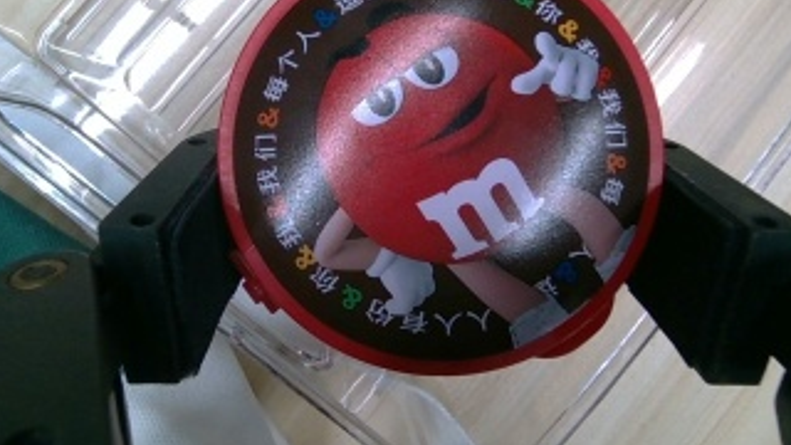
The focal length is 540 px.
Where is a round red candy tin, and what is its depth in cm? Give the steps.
Location: (443, 142)
Edge pixels: (221, 153), (661, 153)
Apparent size = 661 − 221 = 440 px
Real size ≈ 6.8 cm
Depth = focal length × real size / apparent size = 540 × 6.8 / 440 = 8.3 cm
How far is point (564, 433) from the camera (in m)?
0.174
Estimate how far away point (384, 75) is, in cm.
8.1
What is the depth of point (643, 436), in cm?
17.6
